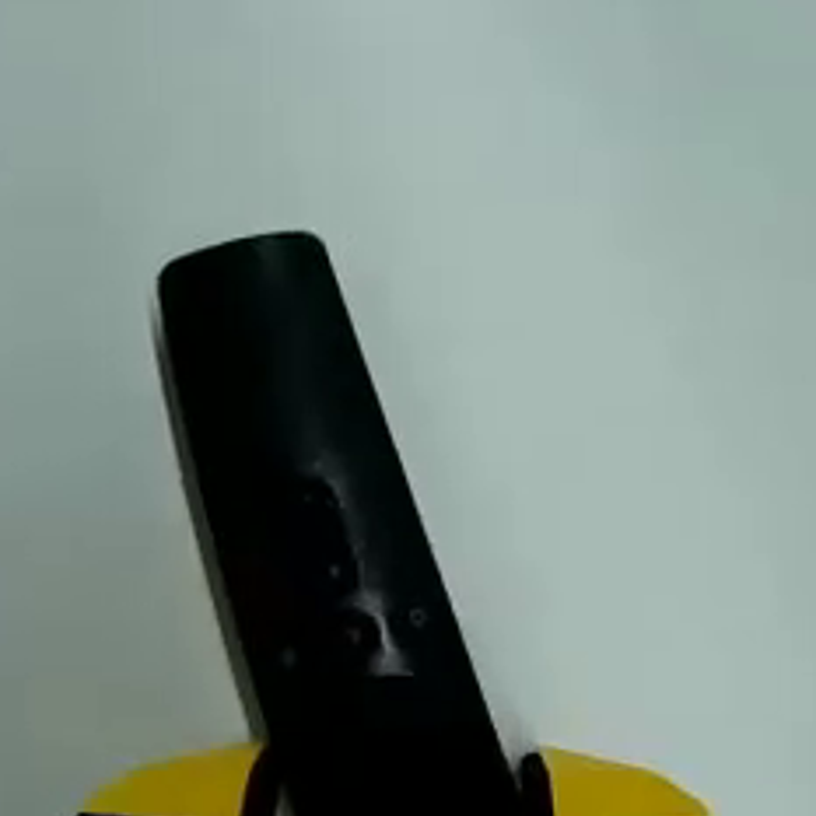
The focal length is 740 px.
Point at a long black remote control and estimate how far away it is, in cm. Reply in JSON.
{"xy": [358, 667], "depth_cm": 11.2}
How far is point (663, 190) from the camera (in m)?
0.17
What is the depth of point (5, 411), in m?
0.15
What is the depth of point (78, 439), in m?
0.15
